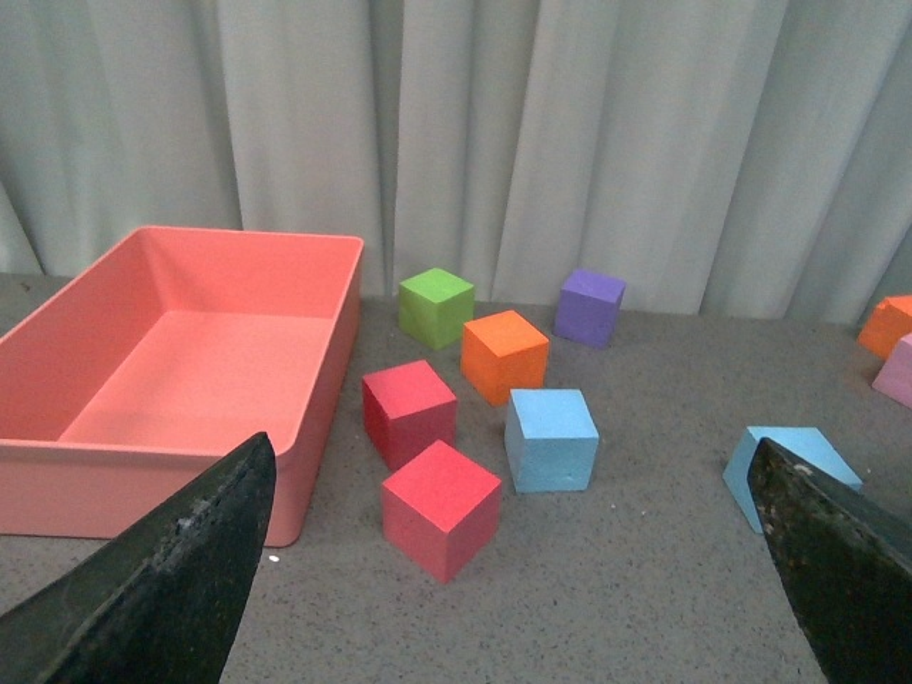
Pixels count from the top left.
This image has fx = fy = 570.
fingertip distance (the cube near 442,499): 28.7 cm.
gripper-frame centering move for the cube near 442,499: 1.8 cm left, 20.7 cm down.
